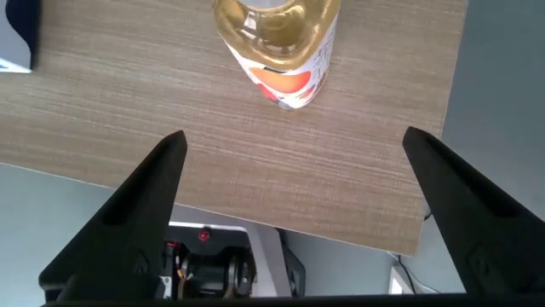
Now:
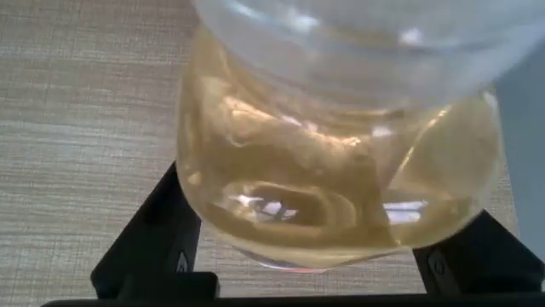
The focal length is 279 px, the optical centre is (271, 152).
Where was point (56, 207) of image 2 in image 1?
[142, 48]
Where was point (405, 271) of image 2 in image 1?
[347, 119]
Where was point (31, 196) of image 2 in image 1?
[129, 40]
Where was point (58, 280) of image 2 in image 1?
[142, 88]
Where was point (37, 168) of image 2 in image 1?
[132, 24]
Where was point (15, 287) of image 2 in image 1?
[123, 88]
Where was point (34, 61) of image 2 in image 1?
out of view
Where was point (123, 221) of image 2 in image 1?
[177, 61]
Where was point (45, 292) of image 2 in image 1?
[136, 93]
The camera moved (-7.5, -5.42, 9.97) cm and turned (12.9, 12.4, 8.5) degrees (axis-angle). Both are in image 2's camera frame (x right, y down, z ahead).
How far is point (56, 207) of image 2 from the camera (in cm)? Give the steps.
Match in image 1: (142, 48)
Lens distortion: small
With the camera's turn undone = (142, 48) rotated by (-12.9, -12.4, -8.5) degrees = (58, 132)
Shift in y = 132 - 207 = -75 px
Pixels from centre = 132 - 152 = -20 px
Depth = (focal length · move down - pixels from centre · move ahead) / shift = (279 · (-5.42) - (-20) · 9.97) / (-75) = (-1512.18 - (-199.4)) / (-75) = -1312.78 / (-75) = 17.5 cm
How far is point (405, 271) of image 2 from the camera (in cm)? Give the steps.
Match in image 1: (347, 119)
Lens distortion: small
With the camera's turn undone = (347, 119) rotated by (-12.9, -12.4, -8.5) degrees = (284, 176)
Shift in x = 284 - 405 = -121 px
Pixels from centre = 284 - 271 = 13 px
Depth = (focal length · move right - pixels from centre · move ahead) / shift = (279 · (-7.5) - 13 · 9.97) / (-121) = (-2092.5 - 129.61) / (-121) = -2222.11 / (-121) = 18.4 cm
